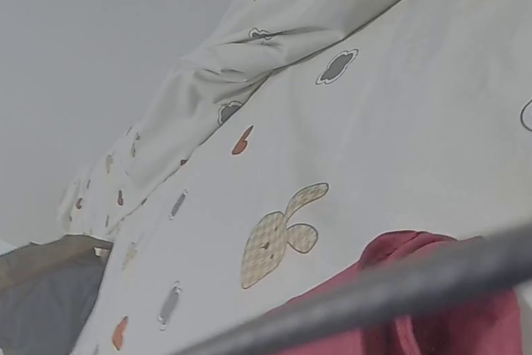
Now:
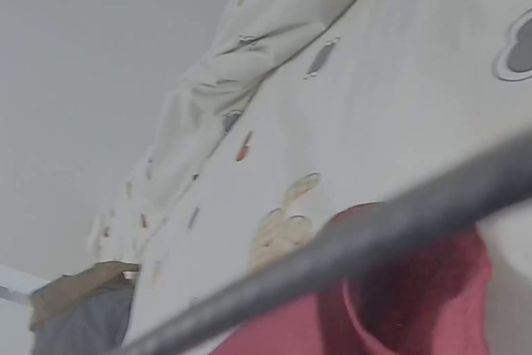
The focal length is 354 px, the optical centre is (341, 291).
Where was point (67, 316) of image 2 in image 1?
[31, 287]
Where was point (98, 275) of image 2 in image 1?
[68, 248]
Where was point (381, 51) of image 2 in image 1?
[404, 73]
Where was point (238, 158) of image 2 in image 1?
[234, 151]
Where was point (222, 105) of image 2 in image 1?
[223, 94]
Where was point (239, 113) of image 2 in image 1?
[239, 105]
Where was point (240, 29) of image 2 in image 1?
[256, 21]
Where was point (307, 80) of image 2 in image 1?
[319, 86]
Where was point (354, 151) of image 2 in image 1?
[369, 169]
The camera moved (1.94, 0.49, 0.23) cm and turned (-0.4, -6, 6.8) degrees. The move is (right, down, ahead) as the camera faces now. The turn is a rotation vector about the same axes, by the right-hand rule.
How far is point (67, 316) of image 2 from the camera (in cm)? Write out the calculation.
Match in image 1: (31, 287)
Lens distortion: too large to triangulate
Estimated depth ≈ 64.7 cm
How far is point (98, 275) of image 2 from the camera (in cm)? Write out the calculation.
Match in image 1: (68, 248)
Lens distortion: too large to triangulate
Estimated depth ≈ 70.7 cm
